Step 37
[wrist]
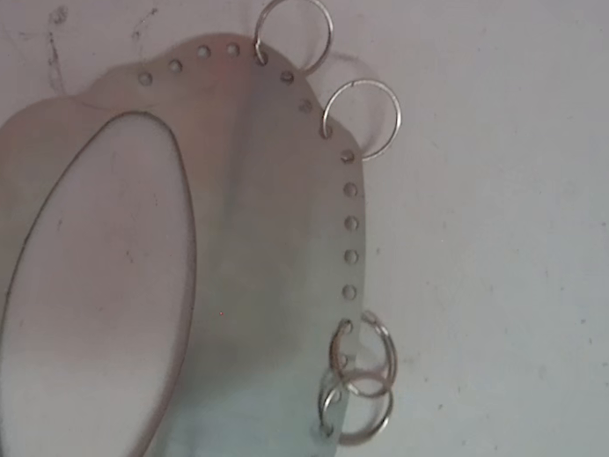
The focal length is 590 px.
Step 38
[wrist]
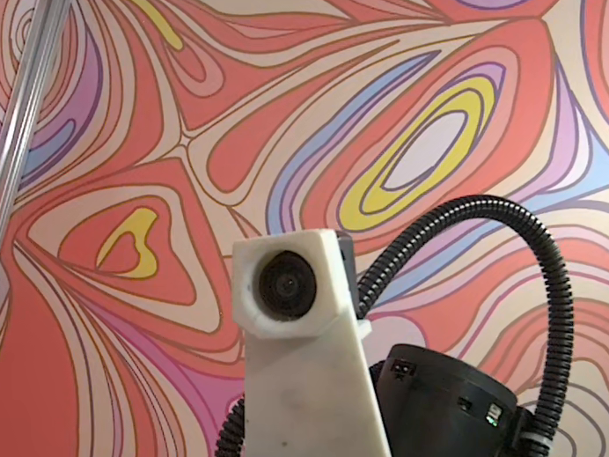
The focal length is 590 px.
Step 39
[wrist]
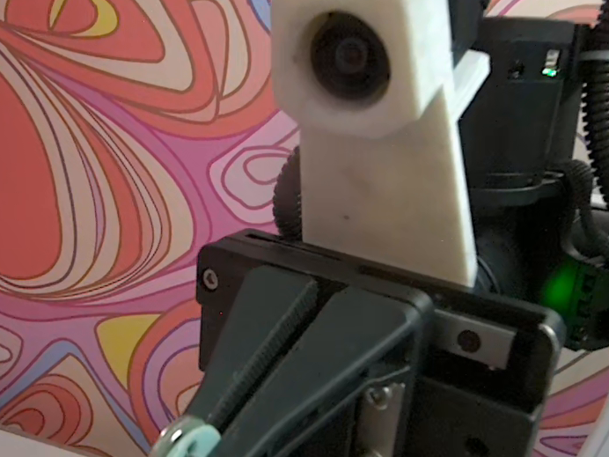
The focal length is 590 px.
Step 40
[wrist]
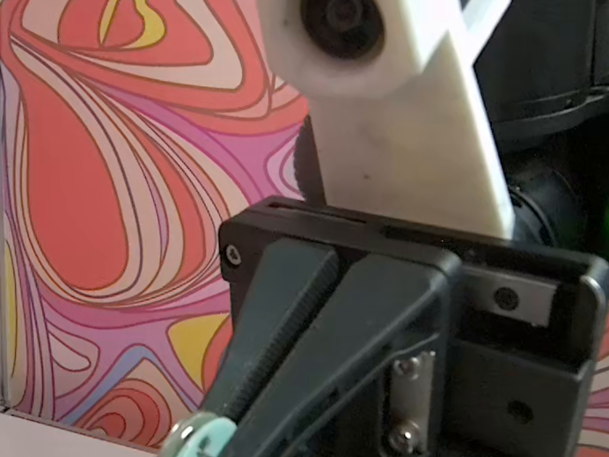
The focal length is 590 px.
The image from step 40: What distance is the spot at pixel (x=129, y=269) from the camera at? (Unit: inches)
31.3 in
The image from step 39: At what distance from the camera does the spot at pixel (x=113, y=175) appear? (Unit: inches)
29.1 in
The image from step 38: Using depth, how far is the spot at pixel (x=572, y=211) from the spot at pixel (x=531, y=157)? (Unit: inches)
3.0 in
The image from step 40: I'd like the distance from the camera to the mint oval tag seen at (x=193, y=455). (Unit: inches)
4.4 in
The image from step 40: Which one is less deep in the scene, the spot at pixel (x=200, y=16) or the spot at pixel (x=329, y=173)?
the spot at pixel (x=329, y=173)
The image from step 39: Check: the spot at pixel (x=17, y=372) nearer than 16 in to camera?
no
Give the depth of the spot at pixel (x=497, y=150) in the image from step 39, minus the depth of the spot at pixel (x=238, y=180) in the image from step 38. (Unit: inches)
-22.8 in
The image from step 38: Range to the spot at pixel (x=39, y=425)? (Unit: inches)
29.6 in
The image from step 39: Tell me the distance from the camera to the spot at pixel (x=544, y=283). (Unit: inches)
10.2 in
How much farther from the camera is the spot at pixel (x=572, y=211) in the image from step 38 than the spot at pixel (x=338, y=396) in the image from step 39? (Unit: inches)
24.6 in
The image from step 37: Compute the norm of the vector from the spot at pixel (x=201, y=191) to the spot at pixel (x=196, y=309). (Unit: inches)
1.3 in
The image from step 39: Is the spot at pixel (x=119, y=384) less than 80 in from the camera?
yes
